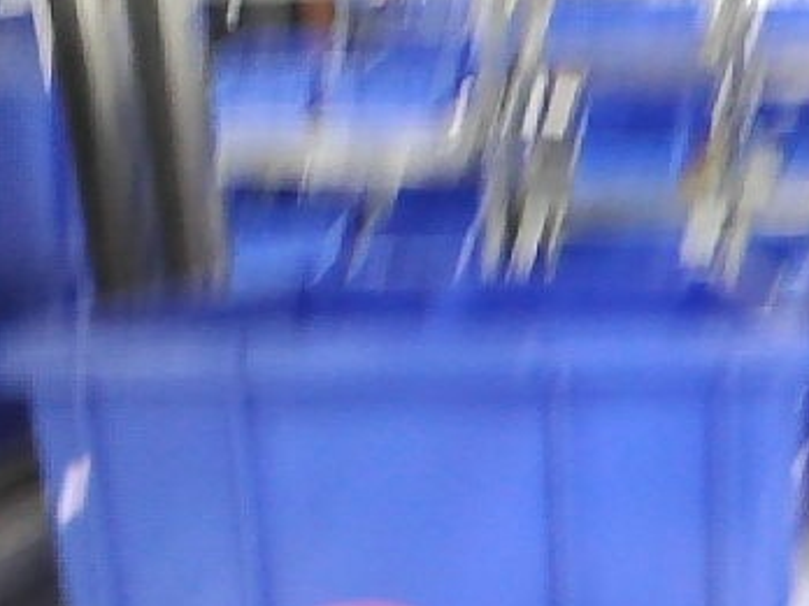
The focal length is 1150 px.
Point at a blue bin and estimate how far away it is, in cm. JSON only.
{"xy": [570, 488], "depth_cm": 48.6}
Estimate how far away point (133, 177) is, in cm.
92.3
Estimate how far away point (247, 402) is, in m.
0.488
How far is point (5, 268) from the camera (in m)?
0.926
